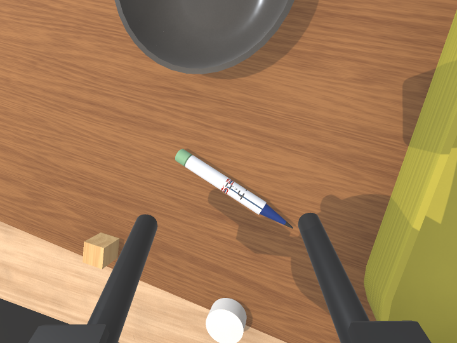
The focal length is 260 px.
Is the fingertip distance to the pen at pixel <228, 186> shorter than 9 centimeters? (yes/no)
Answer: yes
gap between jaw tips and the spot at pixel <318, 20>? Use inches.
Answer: ~5.0 inches
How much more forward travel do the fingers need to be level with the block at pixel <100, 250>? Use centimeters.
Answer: ~3.8 centimeters
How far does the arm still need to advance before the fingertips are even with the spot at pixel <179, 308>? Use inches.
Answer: ~1.0 inches
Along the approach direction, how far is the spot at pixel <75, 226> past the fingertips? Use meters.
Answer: ~0.066 meters
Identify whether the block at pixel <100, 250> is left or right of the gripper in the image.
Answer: left
